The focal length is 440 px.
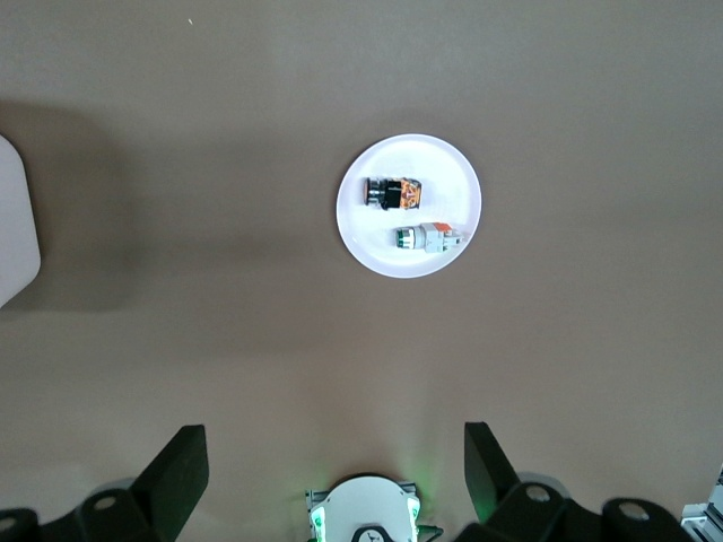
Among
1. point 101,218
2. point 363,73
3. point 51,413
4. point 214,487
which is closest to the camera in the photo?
point 363,73

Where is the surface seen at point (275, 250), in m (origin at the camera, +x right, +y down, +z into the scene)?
(-0.116, -0.030, 0.570)

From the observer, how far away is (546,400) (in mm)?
709

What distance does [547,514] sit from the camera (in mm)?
96

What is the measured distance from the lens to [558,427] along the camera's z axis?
0.735 meters

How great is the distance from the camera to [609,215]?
1.957 feet

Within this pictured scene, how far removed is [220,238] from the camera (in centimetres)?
55.7

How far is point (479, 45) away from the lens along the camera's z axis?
500 mm

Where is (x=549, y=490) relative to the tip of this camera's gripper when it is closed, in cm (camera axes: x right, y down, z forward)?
(5.5, -0.7, -5.9)

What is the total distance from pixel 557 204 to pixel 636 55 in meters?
0.194

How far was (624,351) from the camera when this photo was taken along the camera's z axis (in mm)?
687

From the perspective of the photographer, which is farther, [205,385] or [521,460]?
[521,460]

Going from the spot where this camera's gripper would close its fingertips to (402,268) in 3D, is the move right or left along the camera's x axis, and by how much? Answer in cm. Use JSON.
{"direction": "right", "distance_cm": 6.2}

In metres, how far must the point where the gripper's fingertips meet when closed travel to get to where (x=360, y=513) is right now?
0.606

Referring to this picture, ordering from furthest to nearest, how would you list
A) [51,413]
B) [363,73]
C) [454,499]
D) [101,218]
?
1. [454,499]
2. [51,413]
3. [101,218]
4. [363,73]

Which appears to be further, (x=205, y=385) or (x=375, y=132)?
(x=205, y=385)

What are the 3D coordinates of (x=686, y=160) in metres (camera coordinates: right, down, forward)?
(0.430, -0.149, 0.577)

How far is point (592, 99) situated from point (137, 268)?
612 mm

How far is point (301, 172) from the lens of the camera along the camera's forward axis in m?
0.536

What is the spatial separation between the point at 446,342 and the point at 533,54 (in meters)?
0.394

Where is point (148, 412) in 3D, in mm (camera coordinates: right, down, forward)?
(-320, 208, 645)

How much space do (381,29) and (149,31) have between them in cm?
25.0

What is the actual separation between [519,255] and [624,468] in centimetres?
49.4

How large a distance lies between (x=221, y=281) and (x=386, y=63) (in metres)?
0.340

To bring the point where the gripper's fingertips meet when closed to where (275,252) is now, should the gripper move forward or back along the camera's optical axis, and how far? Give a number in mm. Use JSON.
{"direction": "forward", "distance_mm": 407}

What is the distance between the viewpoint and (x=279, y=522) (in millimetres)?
758
